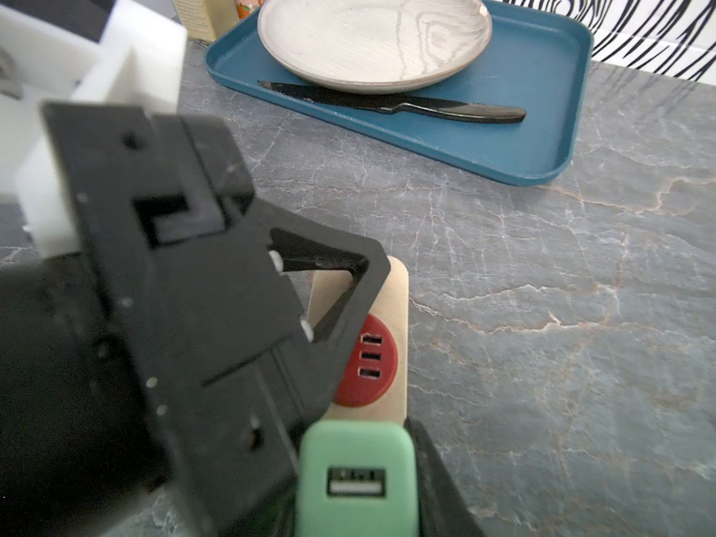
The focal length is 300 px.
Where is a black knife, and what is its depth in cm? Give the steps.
Pixel: (398, 107)
Edge pixels: (272, 91), (525, 117)
Span in the image = √((525 − 272)² + (117 − 91)²) = 254 px
True span ≈ 20.2 cm
Distance = focal length × true span ÷ span in the image = 300 × 20.2 ÷ 254 = 23.9 cm
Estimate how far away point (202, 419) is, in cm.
3.8
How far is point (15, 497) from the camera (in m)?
0.04
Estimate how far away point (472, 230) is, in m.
0.19
